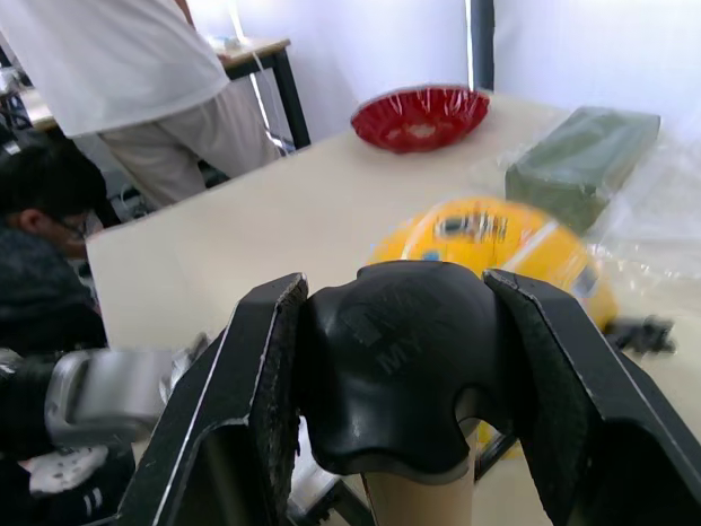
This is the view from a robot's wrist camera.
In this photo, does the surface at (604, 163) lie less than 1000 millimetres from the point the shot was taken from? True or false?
True.

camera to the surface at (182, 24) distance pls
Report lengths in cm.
Its depth is about 97.4 centimetres.

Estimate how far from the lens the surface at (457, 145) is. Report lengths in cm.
It's 73.8 centimetres away.

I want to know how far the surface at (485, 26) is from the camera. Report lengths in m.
The surface at (485, 26) sits about 0.992 metres away.

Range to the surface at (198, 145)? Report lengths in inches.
43.1 inches.

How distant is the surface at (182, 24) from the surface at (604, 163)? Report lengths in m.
I get 0.920 metres.

